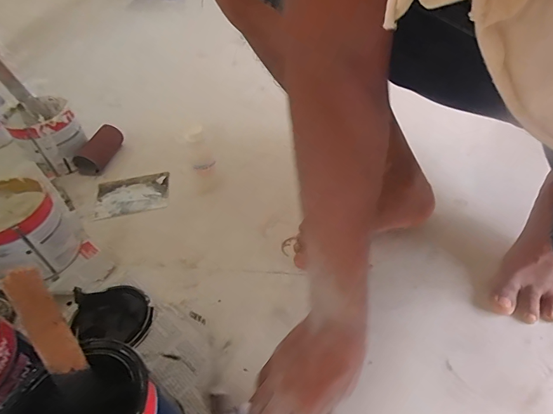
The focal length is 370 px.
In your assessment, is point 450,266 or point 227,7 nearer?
point 227,7

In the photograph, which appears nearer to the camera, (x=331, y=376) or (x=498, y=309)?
(x=331, y=376)

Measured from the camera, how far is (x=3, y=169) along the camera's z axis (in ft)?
2.52

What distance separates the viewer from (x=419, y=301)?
1.555ft

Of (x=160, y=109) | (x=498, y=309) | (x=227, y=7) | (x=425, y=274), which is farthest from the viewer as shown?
(x=160, y=109)

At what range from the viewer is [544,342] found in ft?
1.36

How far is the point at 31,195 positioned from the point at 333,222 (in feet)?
1.55

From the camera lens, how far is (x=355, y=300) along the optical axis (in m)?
0.33

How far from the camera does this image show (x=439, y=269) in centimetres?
49.8

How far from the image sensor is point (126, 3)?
1.40m

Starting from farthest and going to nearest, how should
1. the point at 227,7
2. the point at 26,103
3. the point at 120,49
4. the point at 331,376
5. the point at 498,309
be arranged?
the point at 120,49, the point at 26,103, the point at 498,309, the point at 227,7, the point at 331,376

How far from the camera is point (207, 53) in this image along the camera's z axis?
3.543 ft

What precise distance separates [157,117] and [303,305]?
1.884ft

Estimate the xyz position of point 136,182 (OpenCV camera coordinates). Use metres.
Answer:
(-0.242, -0.043, 0.682)

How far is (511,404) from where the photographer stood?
0.37 metres

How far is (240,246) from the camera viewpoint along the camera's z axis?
1.868ft

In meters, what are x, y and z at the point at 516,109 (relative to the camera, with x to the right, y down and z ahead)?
(0.141, -0.057, 0.206)

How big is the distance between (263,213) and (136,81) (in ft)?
1.94

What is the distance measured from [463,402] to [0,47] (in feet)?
4.21

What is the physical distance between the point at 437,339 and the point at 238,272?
0.27 m

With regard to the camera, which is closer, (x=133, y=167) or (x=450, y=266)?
(x=450, y=266)

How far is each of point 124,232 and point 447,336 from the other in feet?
1.59

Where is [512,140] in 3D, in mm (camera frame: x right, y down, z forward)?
(428, -121, 636)
